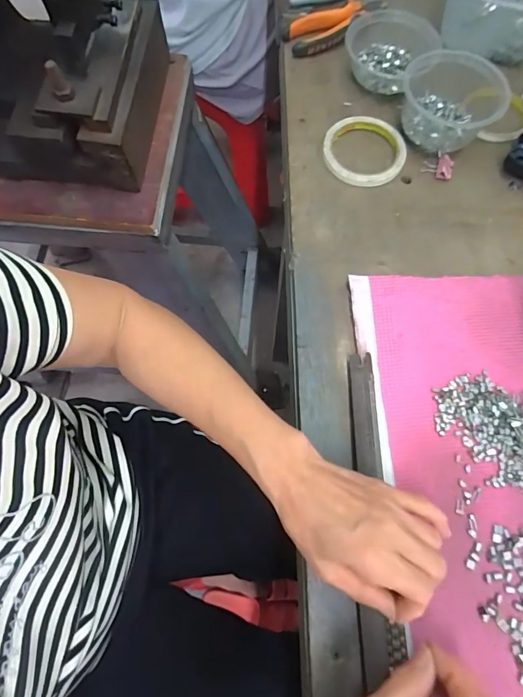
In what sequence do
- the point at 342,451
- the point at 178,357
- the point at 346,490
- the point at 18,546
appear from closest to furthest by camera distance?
the point at 18,546, the point at 346,490, the point at 178,357, the point at 342,451

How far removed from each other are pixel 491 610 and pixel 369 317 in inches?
10.19

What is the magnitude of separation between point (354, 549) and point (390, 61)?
0.56 metres

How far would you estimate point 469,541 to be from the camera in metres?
0.32

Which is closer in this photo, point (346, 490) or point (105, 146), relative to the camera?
point (346, 490)

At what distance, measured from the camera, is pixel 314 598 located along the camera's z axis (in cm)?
32.0

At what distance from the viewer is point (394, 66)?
478mm

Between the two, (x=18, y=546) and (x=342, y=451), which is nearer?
(x=18, y=546)

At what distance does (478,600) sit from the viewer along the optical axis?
30.9 cm

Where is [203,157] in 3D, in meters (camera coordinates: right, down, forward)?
(-0.108, -0.357, 0.714)

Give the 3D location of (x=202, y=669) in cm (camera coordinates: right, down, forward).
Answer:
(-6.4, 35.2, 43.7)

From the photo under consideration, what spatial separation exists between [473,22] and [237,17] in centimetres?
41.0

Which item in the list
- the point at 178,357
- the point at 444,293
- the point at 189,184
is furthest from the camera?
the point at 189,184

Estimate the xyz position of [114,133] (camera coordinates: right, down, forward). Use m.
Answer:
(-0.158, -0.234, 0.414)

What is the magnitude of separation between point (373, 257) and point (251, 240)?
0.62 m

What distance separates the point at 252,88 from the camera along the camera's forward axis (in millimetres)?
793

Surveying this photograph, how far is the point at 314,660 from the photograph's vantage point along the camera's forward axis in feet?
1.01

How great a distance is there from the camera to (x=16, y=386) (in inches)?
9.18

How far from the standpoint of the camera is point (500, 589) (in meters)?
0.31

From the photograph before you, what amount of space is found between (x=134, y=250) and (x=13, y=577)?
39.7 centimetres

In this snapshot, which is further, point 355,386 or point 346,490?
point 355,386

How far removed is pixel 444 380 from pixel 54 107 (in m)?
0.48

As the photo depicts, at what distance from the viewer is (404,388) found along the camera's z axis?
36.3cm
